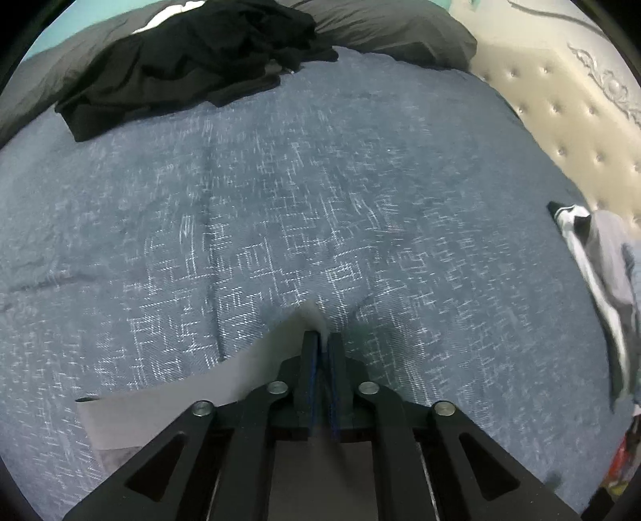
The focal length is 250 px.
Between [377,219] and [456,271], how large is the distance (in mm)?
82

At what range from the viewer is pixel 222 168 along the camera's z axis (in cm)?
19.2

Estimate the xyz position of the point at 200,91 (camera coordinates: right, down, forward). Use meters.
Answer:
(-0.163, -0.241, 0.231)

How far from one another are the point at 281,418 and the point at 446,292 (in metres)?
0.164

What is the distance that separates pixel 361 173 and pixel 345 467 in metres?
0.233

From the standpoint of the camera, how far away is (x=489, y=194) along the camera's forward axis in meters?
0.262

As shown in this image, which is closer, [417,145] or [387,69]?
[417,145]

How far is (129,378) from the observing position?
0.107 m

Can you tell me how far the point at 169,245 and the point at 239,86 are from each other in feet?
0.851

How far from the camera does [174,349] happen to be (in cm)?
12.4

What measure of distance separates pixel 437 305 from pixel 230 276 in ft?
0.492

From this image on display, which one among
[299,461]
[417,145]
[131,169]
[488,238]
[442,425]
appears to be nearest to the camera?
[442,425]

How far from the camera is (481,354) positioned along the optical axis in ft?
0.541

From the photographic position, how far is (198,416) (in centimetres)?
5.8

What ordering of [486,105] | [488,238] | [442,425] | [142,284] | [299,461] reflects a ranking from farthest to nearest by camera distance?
[486,105] → [488,238] → [142,284] → [299,461] → [442,425]

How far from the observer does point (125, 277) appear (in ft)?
0.436

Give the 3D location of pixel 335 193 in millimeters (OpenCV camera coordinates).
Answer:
(9, -68, 201)

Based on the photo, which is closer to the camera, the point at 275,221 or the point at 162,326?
the point at 162,326

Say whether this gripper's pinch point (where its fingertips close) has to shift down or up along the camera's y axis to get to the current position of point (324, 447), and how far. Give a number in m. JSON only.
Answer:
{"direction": "down", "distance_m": 0.060}

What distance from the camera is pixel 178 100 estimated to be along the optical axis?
219 mm

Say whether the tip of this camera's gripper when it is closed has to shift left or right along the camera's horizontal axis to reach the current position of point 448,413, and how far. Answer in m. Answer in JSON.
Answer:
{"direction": "right", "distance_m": 0.038}

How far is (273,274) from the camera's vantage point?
0.519 feet

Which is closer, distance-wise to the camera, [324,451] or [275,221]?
[324,451]

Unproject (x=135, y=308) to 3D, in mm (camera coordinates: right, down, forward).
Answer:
(-123, 22, 127)

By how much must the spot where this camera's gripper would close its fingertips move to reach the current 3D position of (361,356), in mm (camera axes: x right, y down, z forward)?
(24, 16, 17)

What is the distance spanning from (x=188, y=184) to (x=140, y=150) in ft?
0.322

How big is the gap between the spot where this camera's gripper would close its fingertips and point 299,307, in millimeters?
30
